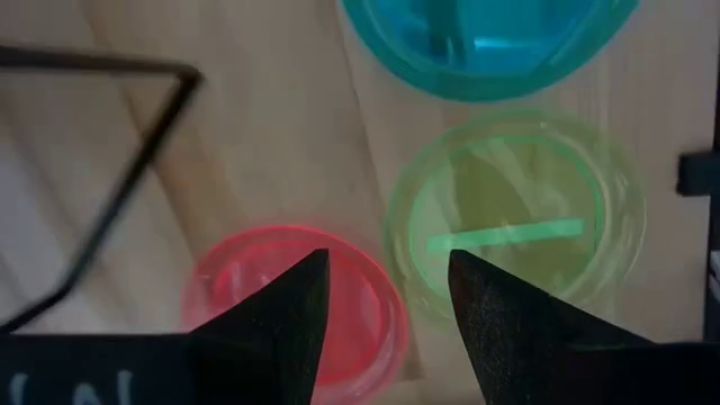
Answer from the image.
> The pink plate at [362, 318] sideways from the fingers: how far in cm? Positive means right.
-1.1
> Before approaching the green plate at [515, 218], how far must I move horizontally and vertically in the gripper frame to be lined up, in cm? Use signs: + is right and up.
(+8.9, -3.3)
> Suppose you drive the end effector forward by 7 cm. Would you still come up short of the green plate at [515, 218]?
Yes.
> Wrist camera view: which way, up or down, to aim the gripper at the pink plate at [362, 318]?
down
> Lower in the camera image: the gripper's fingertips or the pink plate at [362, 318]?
The pink plate at [362, 318].
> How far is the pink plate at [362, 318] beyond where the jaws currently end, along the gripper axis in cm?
12.3
